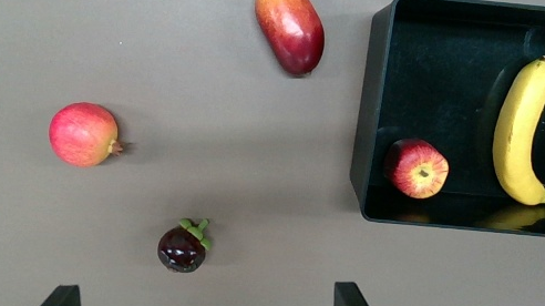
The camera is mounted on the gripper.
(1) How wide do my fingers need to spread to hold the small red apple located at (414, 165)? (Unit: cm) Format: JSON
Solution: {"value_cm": 7.2}
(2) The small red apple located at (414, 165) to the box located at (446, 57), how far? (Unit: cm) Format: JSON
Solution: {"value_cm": 14.6}
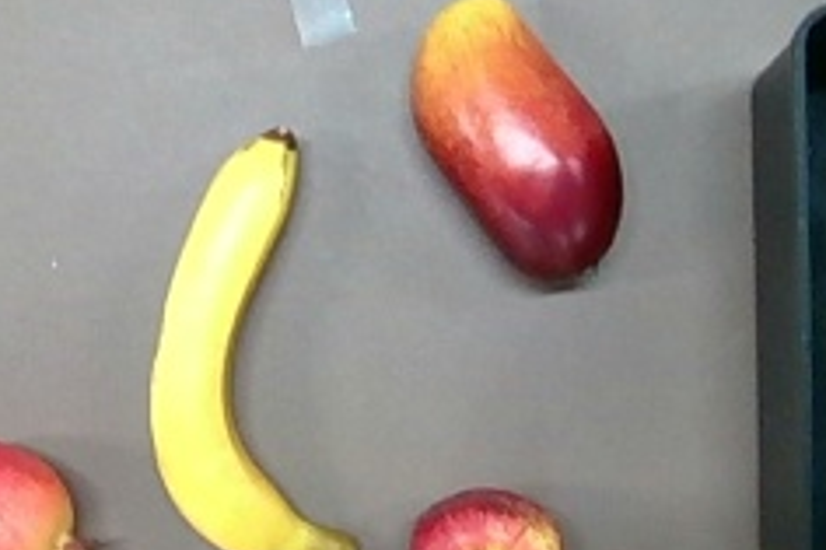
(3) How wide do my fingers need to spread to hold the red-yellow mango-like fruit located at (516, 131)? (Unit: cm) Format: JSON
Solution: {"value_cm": 6.3}
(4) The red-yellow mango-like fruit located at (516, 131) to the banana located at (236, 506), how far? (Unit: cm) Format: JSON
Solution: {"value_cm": 19.2}
